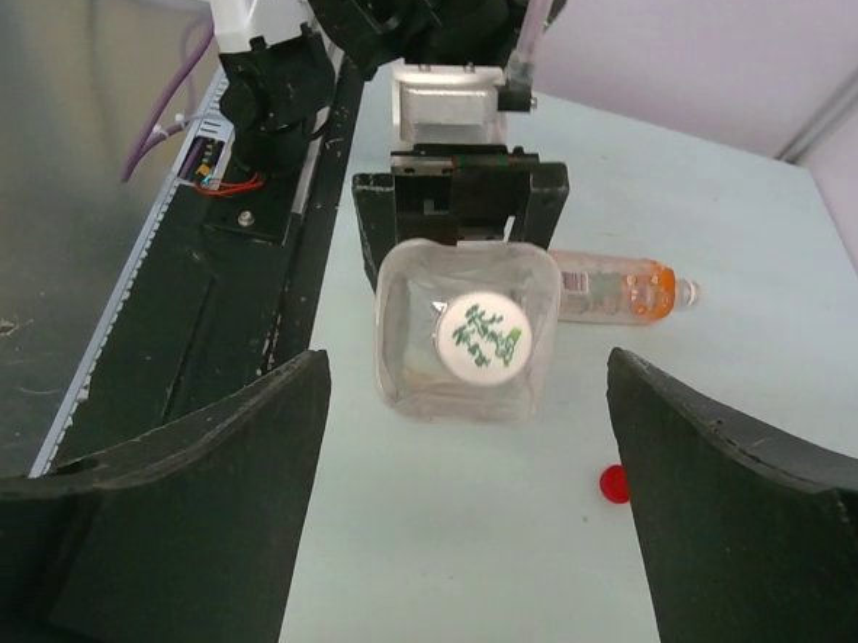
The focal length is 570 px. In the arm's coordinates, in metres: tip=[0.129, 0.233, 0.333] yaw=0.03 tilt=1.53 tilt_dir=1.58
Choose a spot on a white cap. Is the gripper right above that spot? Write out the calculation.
White cap: pixel (482, 330)
Where the gripper would land: (327, 583)
Error right in the picture ≈ 0.010 m
Error up in the picture ≈ 0.021 m
Picture right, in the arm's axes = (cos(yaw), sin(yaw)) = (cos(0.03), sin(0.03)) = (1.000, 0.030)
Picture up, in the arm's axes = (-sin(yaw), cos(yaw)) = (-0.030, 1.000)
Move = error right × picture right + error up × picture up = 0.010 × (1.000, 0.030) + 0.021 × (-0.030, 1.000) = (0.009, 0.021) m
Goal = tip + move = (0.129, 0.233) + (0.009, 0.021) = (0.138, 0.254) m
Length of the move = √(0.009² + 0.021²) = 0.023 m
Lined up (within 0.02 m)? 0.023 ≥ 0.02, so no
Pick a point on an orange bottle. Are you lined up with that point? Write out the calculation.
Orange bottle: pixel (604, 288)
Where the gripper would land: (327, 583)
Error right in the picture ≈ 0.224 m
Error up in the picture ≈ 0.266 m
Picture right, in the arm's axes = (cos(yaw), sin(yaw)) = (cos(0.03), sin(0.03)) = (1.000, 0.030)
Picture up, in the arm's axes = (-sin(yaw), cos(yaw)) = (-0.030, 1.000)
Move = error right × picture right + error up × picture up = 0.224 × (1.000, 0.030) + 0.266 × (-0.030, 1.000) = (0.216, 0.273) m
Goal = tip + move = (0.129, 0.233) + (0.216, 0.273) = (0.345, 0.506) m
Length of the move = √(0.216² + 0.273²) = 0.348 m
Lined up (within 0.02 m)? 0.348 ≥ 0.02, so no
